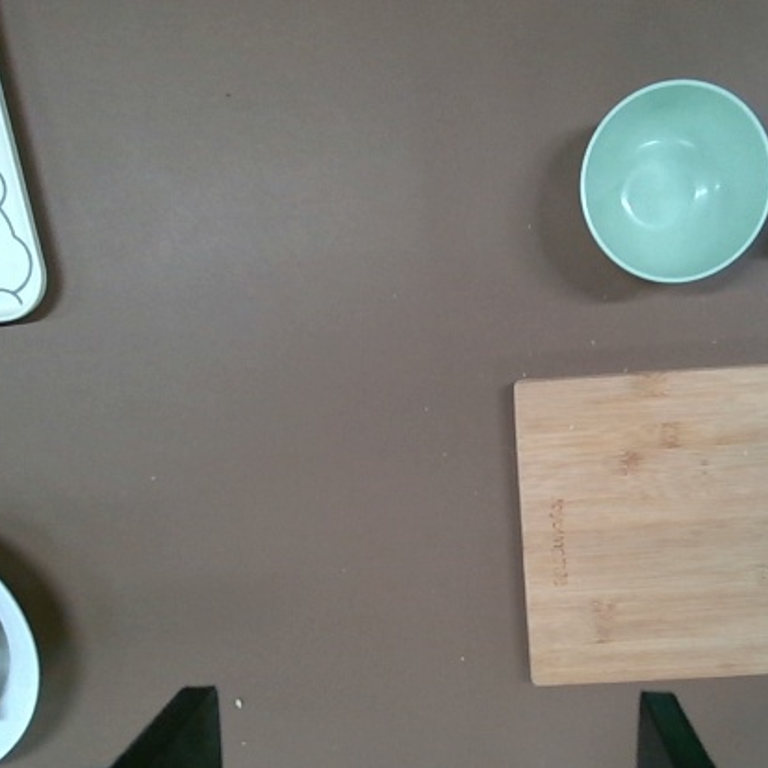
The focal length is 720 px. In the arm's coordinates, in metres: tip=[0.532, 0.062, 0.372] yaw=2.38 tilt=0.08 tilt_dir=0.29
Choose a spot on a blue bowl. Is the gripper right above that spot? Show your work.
Blue bowl: pixel (678, 167)
Going straight down, the gripper lands at: (481, 438)
Gap right in the image ≈ 0.132 m
Gap up in the image ≈ 0.183 m
Image right, in the arm's axes = (cos(yaw), sin(yaw)) = (cos(2.38), sin(2.38)) = (-0.724, 0.690)
Image up, in the arm's axes = (-sin(yaw), cos(yaw)) = (-0.690, -0.724)
Move = gap right × image right + gap up × image up = 0.132 × (-0.724, 0.690) + 0.183 × (-0.690, -0.724) = (-0.222, -0.041) m
Goal = tip + move = (0.532, 0.062) + (-0.222, -0.041) = (0.310, 0.021) m
Distance to move = √((-0.222)² + (-0.041)²) = 0.226 m
Lined up (within 0.02 m)? 0.226 ≥ 0.02, so no
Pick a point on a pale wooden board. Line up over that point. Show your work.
Pale wooden board: pixel (683, 509)
Going straight down, the gripper lands at: (481, 438)
Gap right in the image ≈ 0.147 m
Gap up in the image ≈ -0.052 m
Image right, in the arm's axes = (cos(yaw), sin(yaw)) = (cos(2.38), sin(2.38)) = (-0.724, 0.690)
Image up, in the arm's axes = (-sin(yaw), cos(yaw)) = (-0.690, -0.724)
Move = gap right × image right + gap up × image up = 0.147 × (-0.724, 0.690) + (-0.052) × (-0.690, -0.724) = (-0.071, 0.139) m
Goal = tip + move = (0.532, 0.062) + (-0.071, 0.139) = (0.461, 0.201) m
Distance to move = √((-0.071)² + 0.139²) = 0.156 m
Lined up already (within 0.02 m)? 0.156 ≥ 0.02, so no
